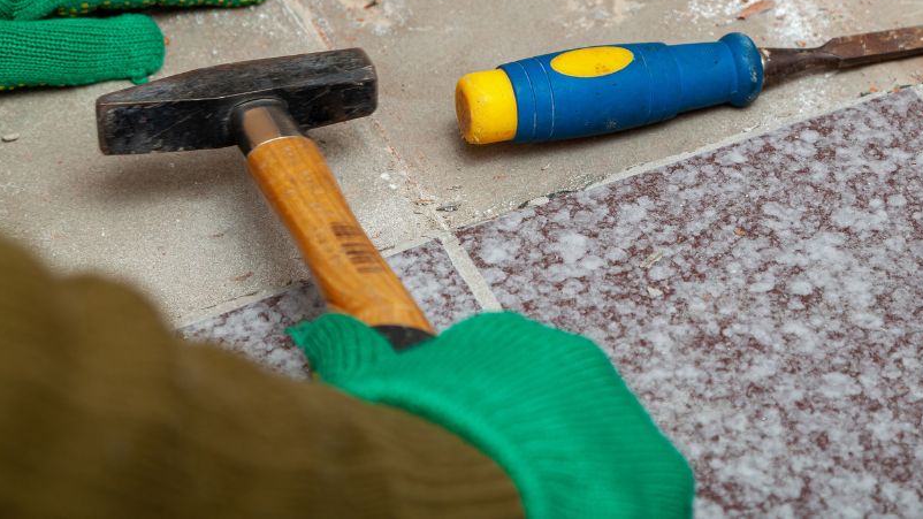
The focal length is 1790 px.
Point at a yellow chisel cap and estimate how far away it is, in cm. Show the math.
Location: (486, 107)
Edge pixels: (482, 71), (490, 143)
Span in the image = √((490 − 482)² + (143 − 71)²) = 72 px
Actual span ≈ 3.0 cm
Depth = focal length × actual span ÷ span in the image = 1790 × 3.0 ÷ 72 = 74.6 cm
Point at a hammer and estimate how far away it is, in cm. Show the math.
Location: (280, 160)
Edge pixels: (187, 71), (431, 329)
Span in the image = √((431 − 187)² + (329 − 71)²) = 355 px
Actual span ≈ 14.3 cm
Depth = focal length × actual span ÷ span in the image = 1790 × 14.3 ÷ 355 = 72.1 cm
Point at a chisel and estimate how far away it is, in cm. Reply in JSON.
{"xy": [653, 79], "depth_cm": 76.6}
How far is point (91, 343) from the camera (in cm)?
51.2
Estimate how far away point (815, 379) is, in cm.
70.9
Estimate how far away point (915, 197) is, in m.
0.772
